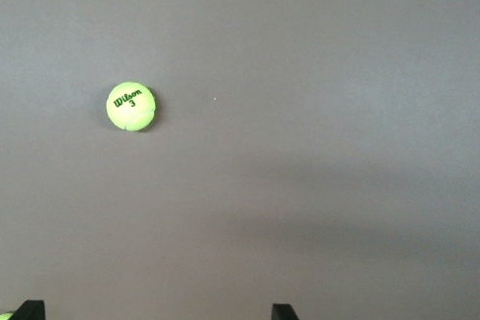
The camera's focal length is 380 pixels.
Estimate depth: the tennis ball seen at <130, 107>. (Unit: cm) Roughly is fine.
52 cm
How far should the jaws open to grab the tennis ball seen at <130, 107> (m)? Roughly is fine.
0.07 m
